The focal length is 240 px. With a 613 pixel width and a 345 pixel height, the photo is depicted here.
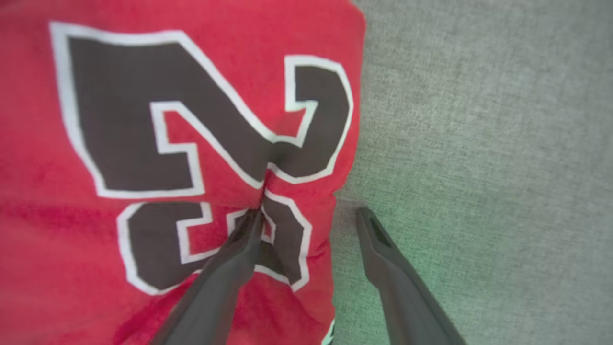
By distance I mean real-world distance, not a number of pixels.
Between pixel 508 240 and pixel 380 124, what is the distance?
70mm

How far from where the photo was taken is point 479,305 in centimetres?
9.6

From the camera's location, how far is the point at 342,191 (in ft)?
0.31

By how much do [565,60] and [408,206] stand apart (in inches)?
3.34

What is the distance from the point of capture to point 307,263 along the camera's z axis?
86mm

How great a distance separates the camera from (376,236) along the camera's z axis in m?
0.08

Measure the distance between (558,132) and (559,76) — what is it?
2.2cm

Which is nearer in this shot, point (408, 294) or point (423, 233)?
point (408, 294)

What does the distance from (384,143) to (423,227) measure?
0.123 feet

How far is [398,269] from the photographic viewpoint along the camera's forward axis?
0.226 feet

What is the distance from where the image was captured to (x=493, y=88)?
88 mm

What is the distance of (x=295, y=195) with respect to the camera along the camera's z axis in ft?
0.27

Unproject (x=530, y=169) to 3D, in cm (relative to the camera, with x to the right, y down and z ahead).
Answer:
(8.8, -0.1, 9.0)

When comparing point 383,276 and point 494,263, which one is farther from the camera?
point 494,263

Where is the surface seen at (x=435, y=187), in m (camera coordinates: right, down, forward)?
(0.051, 0.006, 0.092)

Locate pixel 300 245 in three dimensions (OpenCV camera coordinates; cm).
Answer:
(-0.2, 2.6, 8.3)

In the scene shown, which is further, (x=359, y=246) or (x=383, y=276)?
(x=359, y=246)

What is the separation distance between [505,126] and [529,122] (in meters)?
0.01

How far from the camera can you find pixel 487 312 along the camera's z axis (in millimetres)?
96

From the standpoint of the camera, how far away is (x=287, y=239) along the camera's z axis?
0.276ft

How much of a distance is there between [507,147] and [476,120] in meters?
0.02
